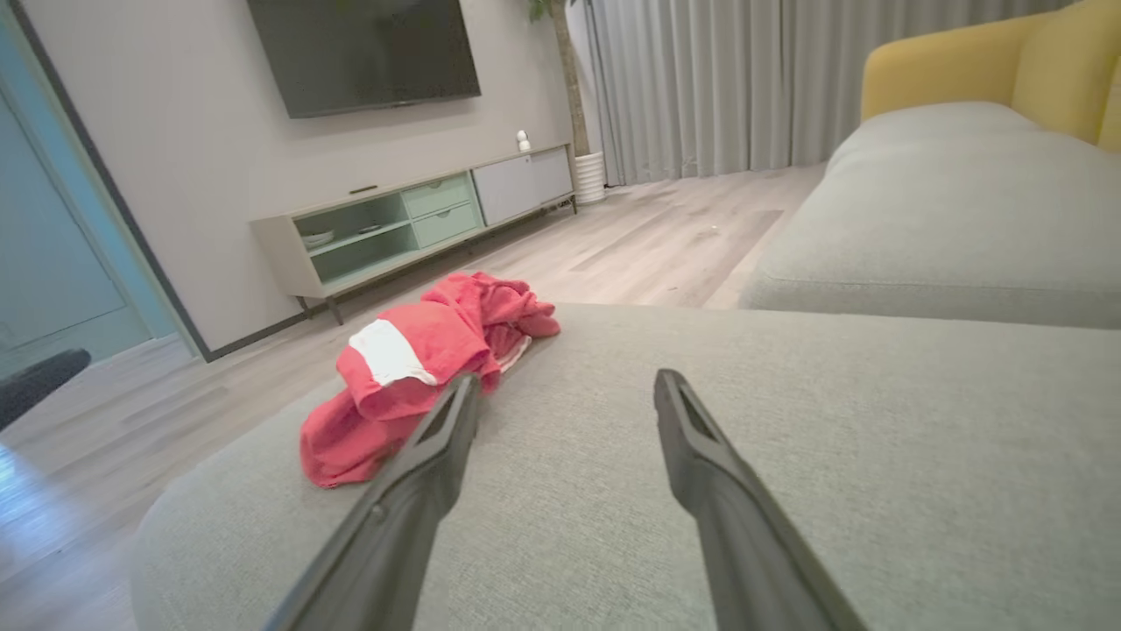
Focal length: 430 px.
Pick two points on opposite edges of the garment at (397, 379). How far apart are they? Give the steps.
Real size ≈ 24.5 cm
Edges: (300, 450), (528, 286)
Size in the image = √((528 − 300)² + (450 − 286)²) = 281 px
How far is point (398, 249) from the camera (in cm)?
223.9
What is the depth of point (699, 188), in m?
3.113
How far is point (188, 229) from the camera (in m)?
1.729
